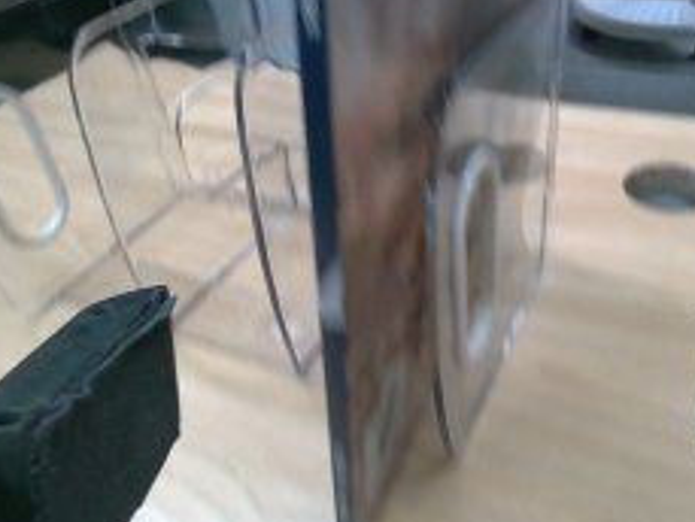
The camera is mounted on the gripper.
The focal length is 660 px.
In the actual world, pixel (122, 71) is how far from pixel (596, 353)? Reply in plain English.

Roughly 25.3 centimeters in a straight line.

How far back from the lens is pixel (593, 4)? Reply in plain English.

Roughly 177.4 centimeters from the viewpoint.

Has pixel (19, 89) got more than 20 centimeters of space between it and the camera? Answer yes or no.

yes

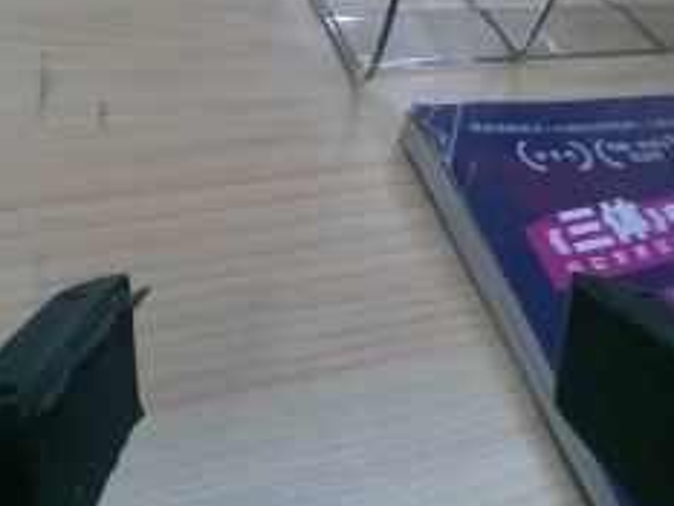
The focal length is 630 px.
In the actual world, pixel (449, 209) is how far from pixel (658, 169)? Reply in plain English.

Roughly 8.3 centimeters in a straight line.

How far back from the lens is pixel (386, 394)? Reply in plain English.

Roughly 17.0 centimeters from the viewpoint.

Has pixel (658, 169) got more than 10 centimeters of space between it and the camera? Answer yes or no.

yes

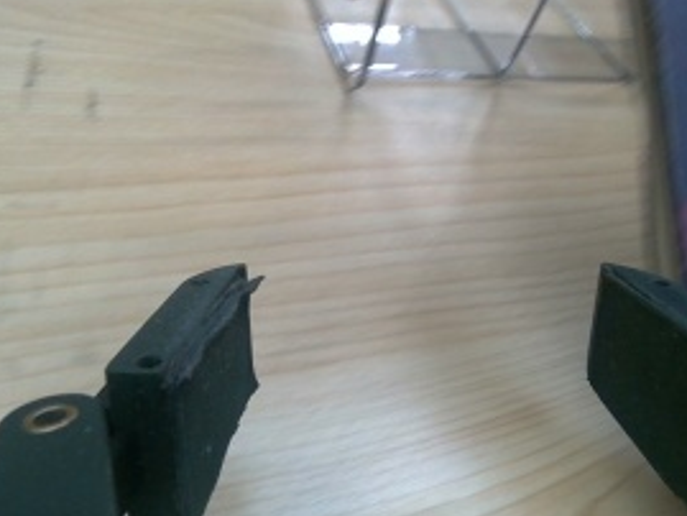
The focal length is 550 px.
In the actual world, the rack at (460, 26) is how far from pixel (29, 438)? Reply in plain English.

Roughly 28.1 centimeters in a straight line.

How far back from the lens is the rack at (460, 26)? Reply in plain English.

Roughly 28.6 centimeters from the viewpoint.

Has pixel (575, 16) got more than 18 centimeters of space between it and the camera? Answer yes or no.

yes

